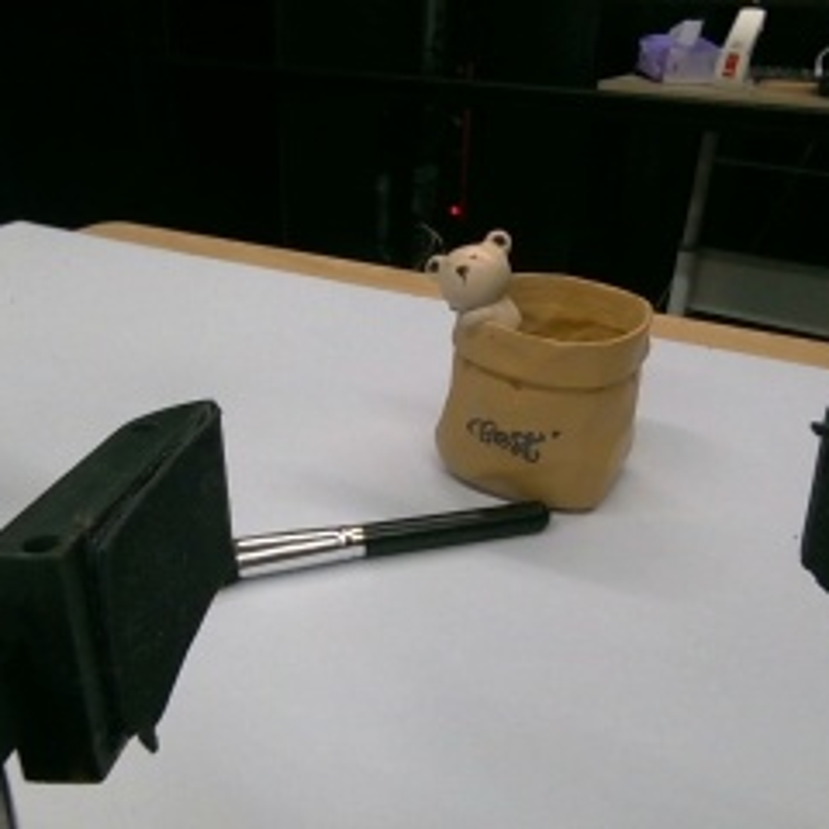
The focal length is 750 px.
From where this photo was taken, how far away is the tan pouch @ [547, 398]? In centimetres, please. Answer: 28
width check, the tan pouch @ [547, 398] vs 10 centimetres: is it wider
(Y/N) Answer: N
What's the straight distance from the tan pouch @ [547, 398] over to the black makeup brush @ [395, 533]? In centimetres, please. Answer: 8
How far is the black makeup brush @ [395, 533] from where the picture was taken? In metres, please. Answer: 0.28
